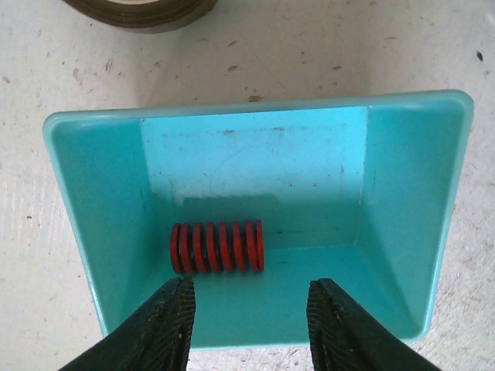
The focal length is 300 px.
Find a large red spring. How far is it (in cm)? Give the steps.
Pixel: (215, 250)
Endpoints: (170, 249), (263, 245)
Size in pixels = √((263 − 170)² + (249 − 245)²) = 93 px
Real size ≈ 5.4 cm
Distance = focal length × real size / size in pixels = 300 × 5.4 / 93 = 17.4 cm
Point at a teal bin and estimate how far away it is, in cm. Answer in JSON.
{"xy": [348, 181], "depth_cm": 18.0}
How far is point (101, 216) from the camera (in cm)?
13.3
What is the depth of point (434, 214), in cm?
12.1
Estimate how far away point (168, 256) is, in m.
0.19
